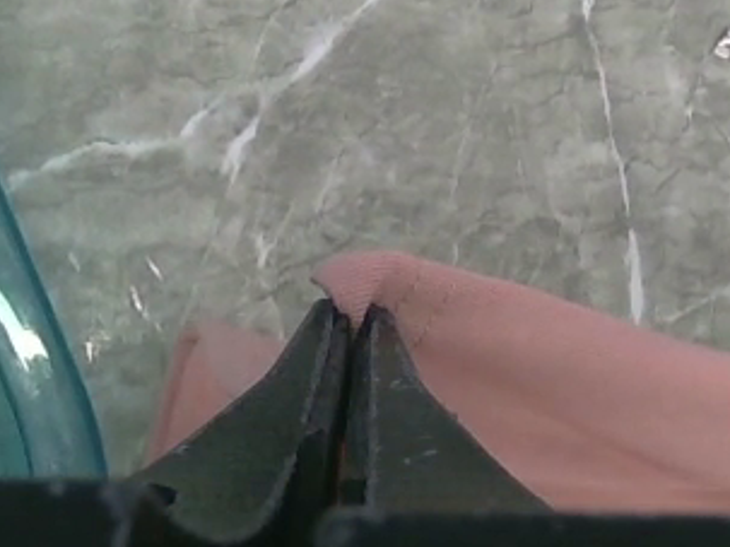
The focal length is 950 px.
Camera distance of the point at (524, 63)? 12.9 inches.
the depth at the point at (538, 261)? 12.6 inches.
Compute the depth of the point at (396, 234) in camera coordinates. 12.1 inches.
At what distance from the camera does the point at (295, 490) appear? 3.1 inches.
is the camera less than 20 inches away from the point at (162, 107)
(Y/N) Y.
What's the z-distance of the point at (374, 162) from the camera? 12.1 inches.
